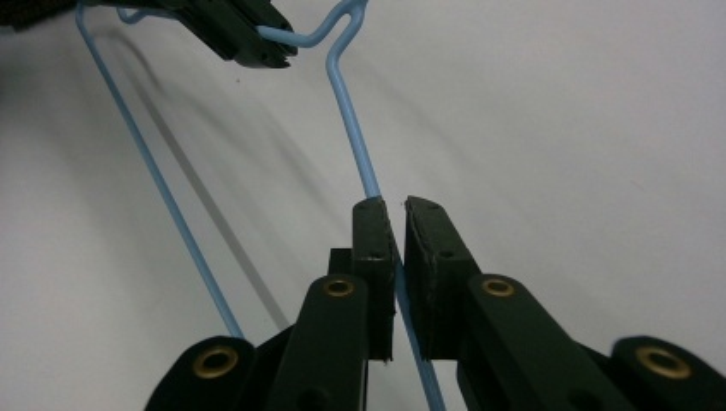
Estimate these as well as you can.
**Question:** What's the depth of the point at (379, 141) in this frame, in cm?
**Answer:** Approximately 20.2 cm.

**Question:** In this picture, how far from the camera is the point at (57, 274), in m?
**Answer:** Approximately 0.177 m.

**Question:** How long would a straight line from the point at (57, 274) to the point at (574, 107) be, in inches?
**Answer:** Approximately 11.0 in.

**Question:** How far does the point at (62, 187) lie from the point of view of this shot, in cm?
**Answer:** Approximately 19.9 cm.

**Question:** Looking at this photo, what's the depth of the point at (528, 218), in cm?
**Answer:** Approximately 17.8 cm.

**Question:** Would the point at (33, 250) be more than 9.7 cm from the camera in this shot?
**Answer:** Yes.

